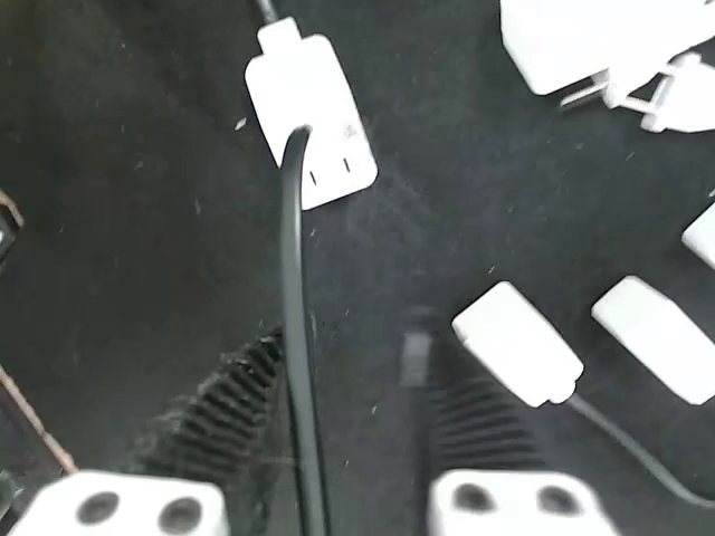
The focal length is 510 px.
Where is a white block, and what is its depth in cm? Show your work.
Location: (644, 318)
Endpoints: (642, 362), (686, 316)
Apparent size = sqrt((686 - 642)^2 + (362 - 316)^2) = 64 px
Real size ≈ 2.2 cm
Distance from the camera = focal length * real size / apparent size = 510 * 2.2 / 64 = 17.5 cm
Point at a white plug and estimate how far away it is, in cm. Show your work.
Location: (296, 83)
Endpoints: (273, 23), (339, 197)
Apparent size = sqrt((339 - 273)^2 + (197 - 23)^2) = 186 px
Real size ≈ 5.9 cm
Distance from the camera = focal length * real size / apparent size = 510 * 5.9 / 186 = 16.2 cm
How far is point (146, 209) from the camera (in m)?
0.194
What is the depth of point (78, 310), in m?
0.214
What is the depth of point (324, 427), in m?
0.238
